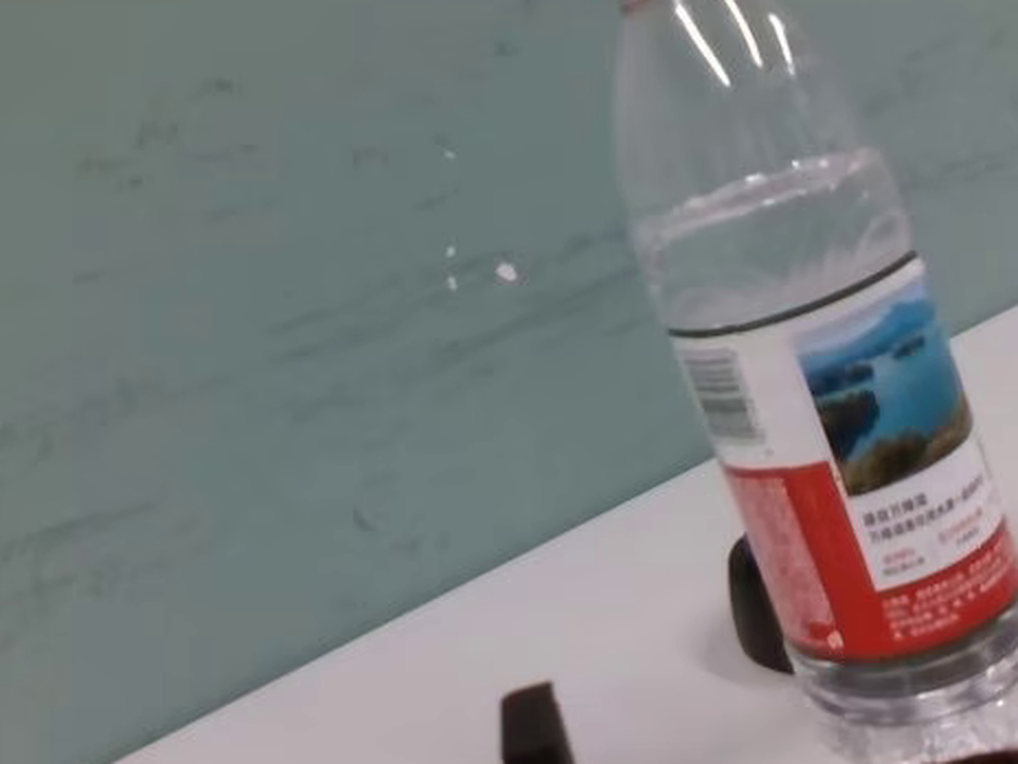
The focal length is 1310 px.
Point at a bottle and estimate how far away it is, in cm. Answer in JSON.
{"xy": [768, 225], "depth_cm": 29.9}
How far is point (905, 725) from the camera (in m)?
0.327
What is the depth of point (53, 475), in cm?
53.8
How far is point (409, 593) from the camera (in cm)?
59.8
